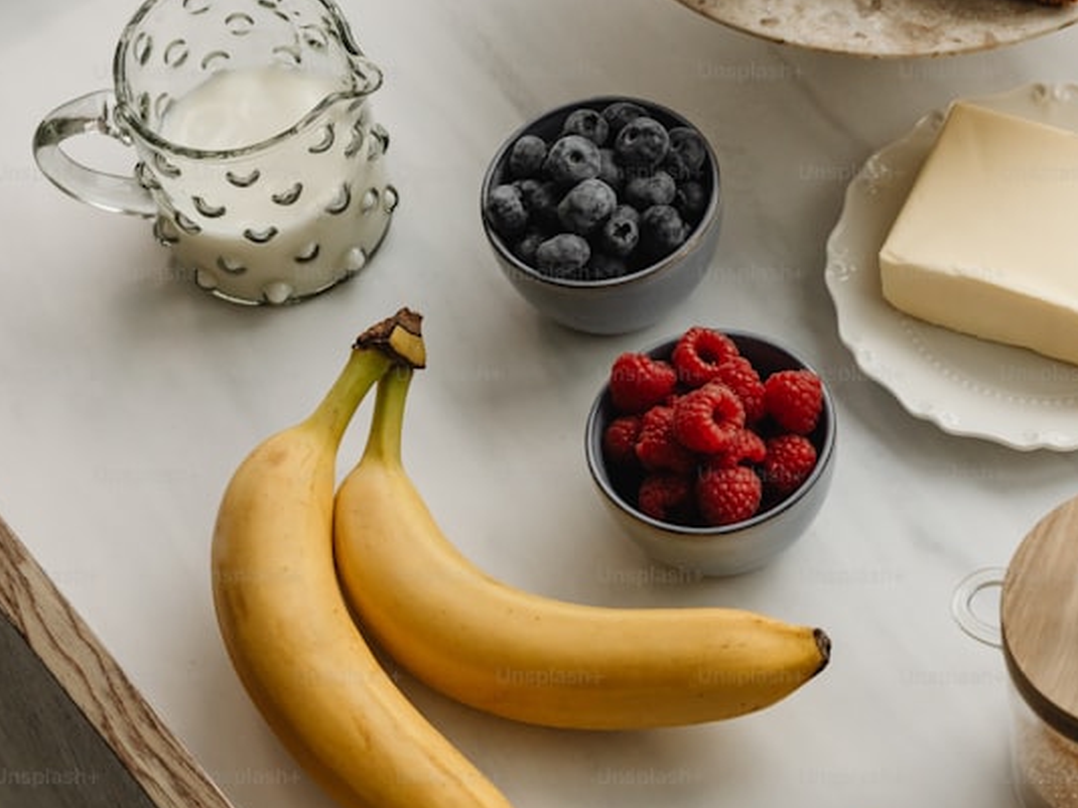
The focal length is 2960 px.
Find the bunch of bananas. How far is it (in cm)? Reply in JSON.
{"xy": [442, 637], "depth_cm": 92.4}
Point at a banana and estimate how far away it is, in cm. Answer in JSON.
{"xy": [341, 661], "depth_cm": 91.6}
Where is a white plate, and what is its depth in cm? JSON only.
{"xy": [1024, 375], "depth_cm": 100.8}
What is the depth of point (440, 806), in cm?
89.6
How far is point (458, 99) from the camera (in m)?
1.099
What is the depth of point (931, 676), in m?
0.961
